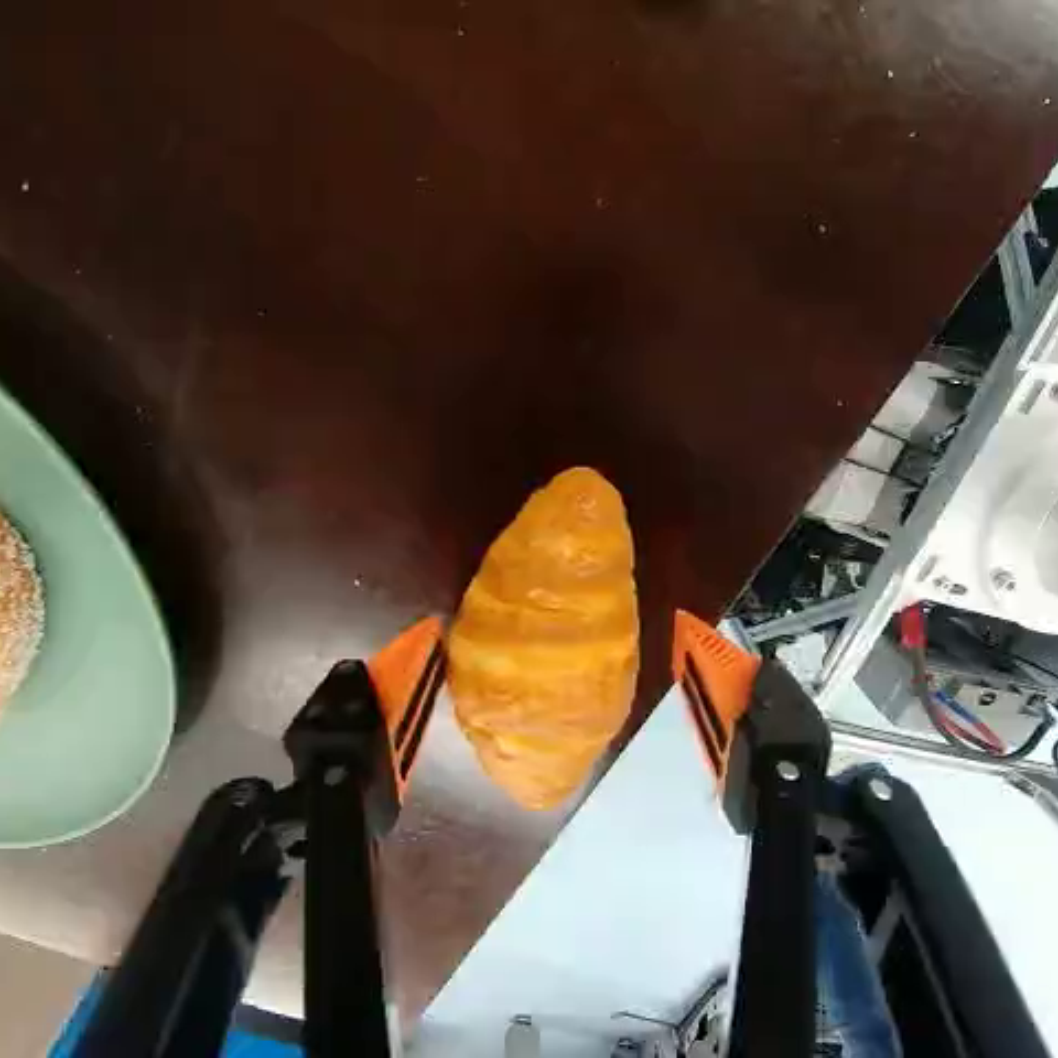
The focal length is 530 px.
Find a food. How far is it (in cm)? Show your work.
Location: (543, 649)
Edge pixels: (450, 638), (635, 638)
Size in the image = 635 - 450 = 185 px
Actual size ~ 6.0 cm
Depth = focal length * actual size / size in the image = 530 * 6.0 / 185 = 17.2 cm
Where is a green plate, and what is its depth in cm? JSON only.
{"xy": [78, 748], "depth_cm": 21.8}
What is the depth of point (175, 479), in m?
0.181
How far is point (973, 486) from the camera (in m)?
0.387
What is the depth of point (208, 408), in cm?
17.1
